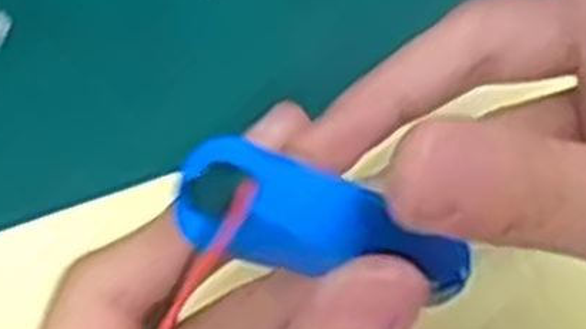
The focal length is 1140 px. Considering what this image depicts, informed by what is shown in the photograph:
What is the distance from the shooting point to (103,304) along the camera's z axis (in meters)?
0.20

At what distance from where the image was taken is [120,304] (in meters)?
0.20

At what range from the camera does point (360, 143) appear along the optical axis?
0.22 metres

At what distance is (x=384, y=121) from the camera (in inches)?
8.63

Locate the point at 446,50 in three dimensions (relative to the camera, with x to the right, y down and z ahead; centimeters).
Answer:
(3.0, -2.2, 22.6)

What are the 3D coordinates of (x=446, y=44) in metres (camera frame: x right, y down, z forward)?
(0.030, -0.024, 0.226)

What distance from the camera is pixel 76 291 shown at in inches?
7.77

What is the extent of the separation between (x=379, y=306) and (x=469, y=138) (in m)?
0.03

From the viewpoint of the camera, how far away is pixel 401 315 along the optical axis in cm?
19.1

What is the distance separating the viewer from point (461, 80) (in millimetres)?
225

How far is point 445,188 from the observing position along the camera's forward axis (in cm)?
18.0

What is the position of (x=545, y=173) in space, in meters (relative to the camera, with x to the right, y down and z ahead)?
(0.040, 0.001, 0.182)

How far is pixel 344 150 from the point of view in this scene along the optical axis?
0.21 metres
